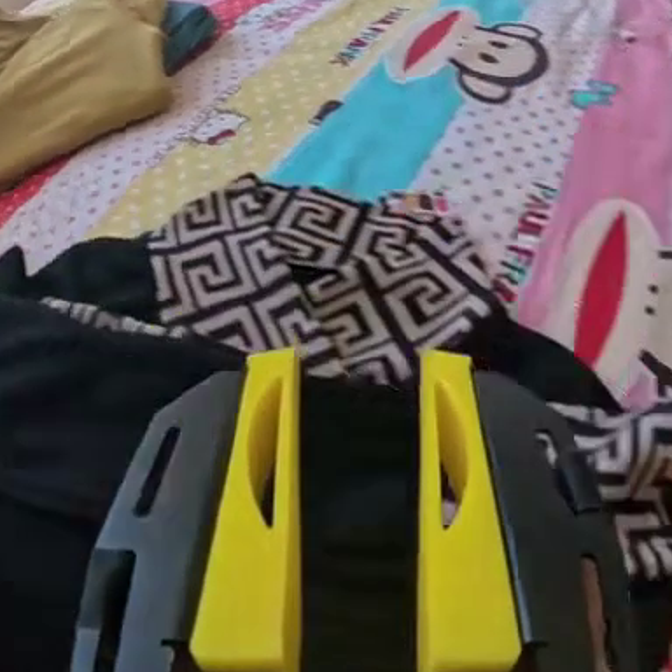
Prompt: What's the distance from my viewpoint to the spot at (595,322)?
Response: Seen from the camera, the spot at (595,322) lies at a depth of 30.9 cm.

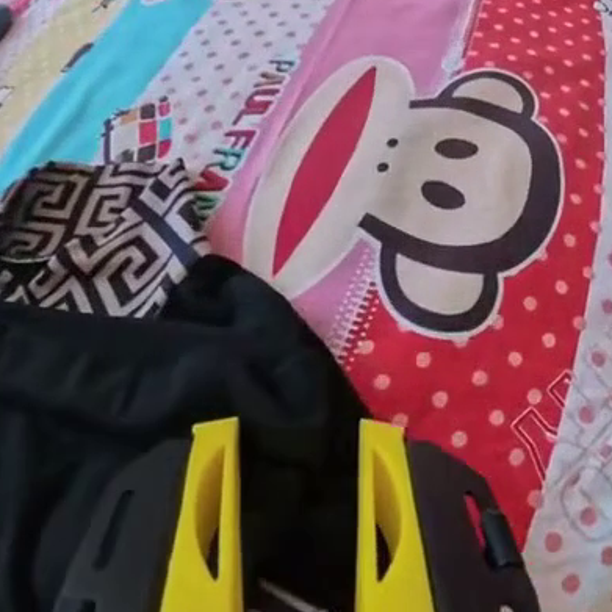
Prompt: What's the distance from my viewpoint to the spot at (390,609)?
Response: Seen from the camera, the spot at (390,609) lies at a depth of 5.9 cm.

